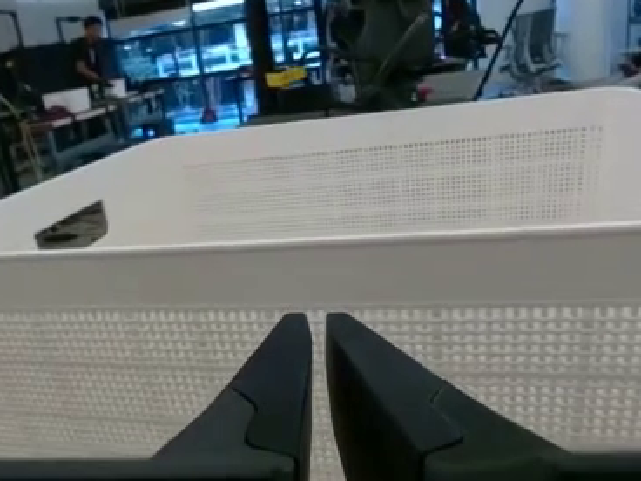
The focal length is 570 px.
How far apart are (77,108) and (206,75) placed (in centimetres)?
119.8

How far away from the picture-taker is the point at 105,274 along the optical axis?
185mm

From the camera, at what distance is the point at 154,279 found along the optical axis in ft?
0.60

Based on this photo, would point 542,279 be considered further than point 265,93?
No

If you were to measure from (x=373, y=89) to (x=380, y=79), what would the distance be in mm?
11

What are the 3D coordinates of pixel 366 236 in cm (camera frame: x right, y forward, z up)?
(1.3, 16.4, 0.1)

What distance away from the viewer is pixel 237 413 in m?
0.07

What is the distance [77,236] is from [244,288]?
0.23 metres

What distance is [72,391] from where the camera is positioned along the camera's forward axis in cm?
20.7

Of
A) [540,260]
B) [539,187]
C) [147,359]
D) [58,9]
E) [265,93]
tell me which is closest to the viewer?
[540,260]

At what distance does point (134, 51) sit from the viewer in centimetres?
504.1

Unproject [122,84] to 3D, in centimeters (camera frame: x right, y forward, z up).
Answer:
(-181.6, 497.7, 143.0)

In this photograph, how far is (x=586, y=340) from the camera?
16.3 cm

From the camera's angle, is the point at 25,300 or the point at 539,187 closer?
the point at 25,300

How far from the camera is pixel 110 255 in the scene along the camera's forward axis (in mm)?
182

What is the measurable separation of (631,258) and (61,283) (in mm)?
174

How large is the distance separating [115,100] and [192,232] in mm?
4947

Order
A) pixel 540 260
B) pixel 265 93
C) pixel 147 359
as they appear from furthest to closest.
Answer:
pixel 265 93 > pixel 147 359 > pixel 540 260

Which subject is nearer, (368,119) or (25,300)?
(25,300)

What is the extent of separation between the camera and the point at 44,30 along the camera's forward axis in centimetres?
498.5

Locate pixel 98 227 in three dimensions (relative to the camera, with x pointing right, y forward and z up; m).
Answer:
(-0.154, 0.376, 0.009)

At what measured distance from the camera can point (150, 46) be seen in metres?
5.04

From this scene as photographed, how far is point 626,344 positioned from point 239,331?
4.35 inches
